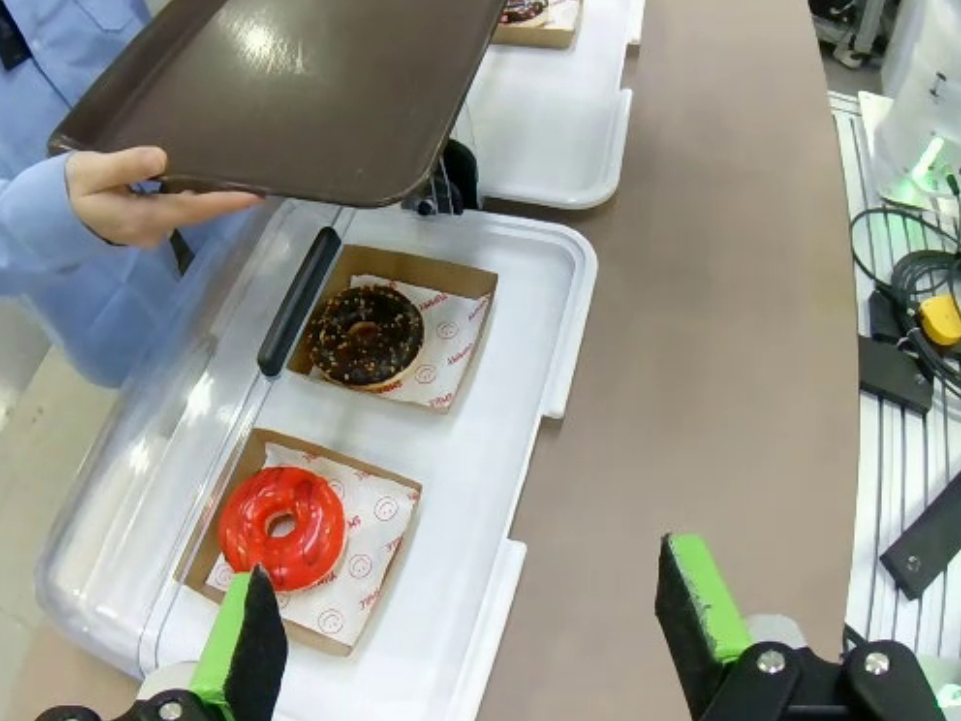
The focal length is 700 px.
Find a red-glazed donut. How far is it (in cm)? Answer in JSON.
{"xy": [299, 557], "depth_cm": 46.0}
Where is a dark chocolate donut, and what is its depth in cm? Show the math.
Position in the image: (369, 328)
Edge pixels: (326, 375), (405, 297)
Size in the image = √((405 − 326)² + (375 − 297)²) = 111 px
Real size ≈ 9.2 cm
Distance from the camera = focal length × real size ÷ size in the image = 700 × 9.2 ÷ 111 = 58.0 cm
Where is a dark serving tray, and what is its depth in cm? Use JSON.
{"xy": [309, 70], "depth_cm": 48.2}
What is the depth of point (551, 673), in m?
0.43
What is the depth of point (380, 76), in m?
0.46
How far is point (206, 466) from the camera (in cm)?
52.2
